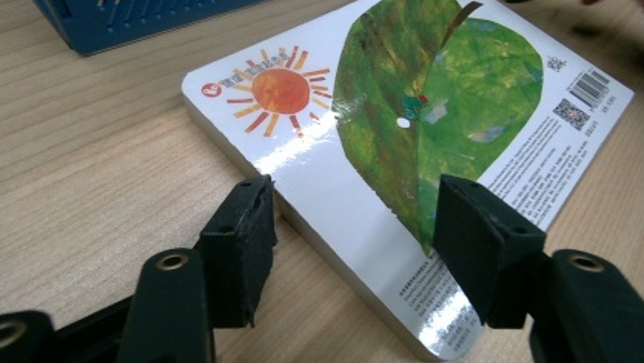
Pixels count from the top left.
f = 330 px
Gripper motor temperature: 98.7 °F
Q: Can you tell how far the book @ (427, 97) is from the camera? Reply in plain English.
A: Depth: 5.1 inches.
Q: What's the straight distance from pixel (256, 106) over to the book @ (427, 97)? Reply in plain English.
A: Best guess: 2.6 inches.
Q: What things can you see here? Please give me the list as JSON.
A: ["book", "black gripper fingers", "blue plastic object", "wooden surface"]
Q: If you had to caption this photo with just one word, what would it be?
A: Book
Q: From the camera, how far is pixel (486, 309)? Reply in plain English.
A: I'd estimate 2.7 inches.
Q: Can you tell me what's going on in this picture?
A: Two black gripper fingers are positioned near a white book with a green leaf and an orange sun on its cover, lying on a light wooden surface.
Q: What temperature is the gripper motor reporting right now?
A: 98.7 °F
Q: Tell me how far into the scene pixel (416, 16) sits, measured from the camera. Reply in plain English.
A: I'd estimate 6.4 inches.
